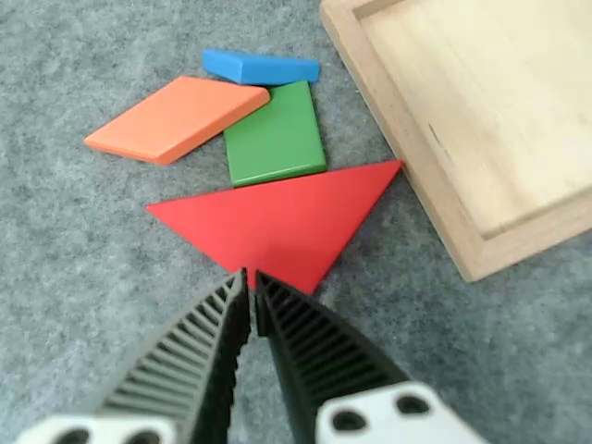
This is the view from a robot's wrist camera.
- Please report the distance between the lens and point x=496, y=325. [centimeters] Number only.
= 14.4
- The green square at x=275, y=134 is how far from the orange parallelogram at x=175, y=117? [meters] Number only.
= 0.040
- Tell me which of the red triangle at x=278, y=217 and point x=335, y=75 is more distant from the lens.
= point x=335, y=75
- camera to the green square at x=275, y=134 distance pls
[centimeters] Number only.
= 16.2
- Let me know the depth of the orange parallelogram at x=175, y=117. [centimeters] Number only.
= 16.3
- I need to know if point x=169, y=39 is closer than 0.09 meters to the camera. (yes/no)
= no
